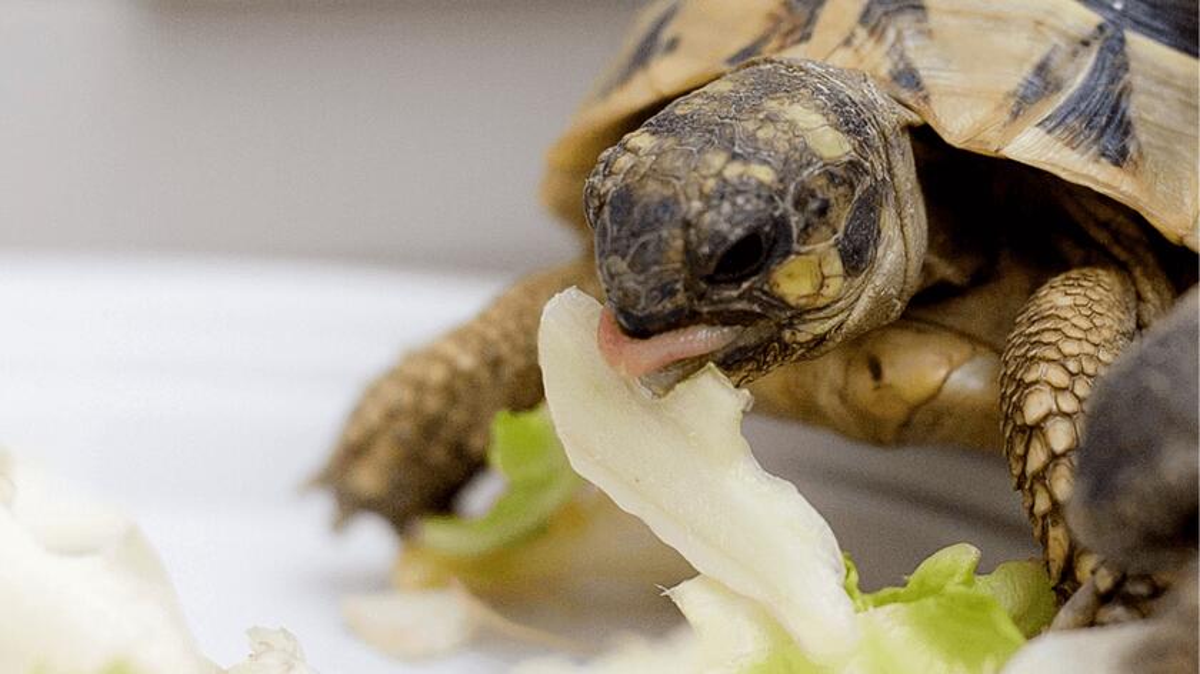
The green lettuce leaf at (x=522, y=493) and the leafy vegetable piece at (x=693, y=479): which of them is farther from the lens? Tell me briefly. Probably the green lettuce leaf.
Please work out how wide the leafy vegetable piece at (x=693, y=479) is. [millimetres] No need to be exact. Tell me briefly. Roughly 13 millimetres.
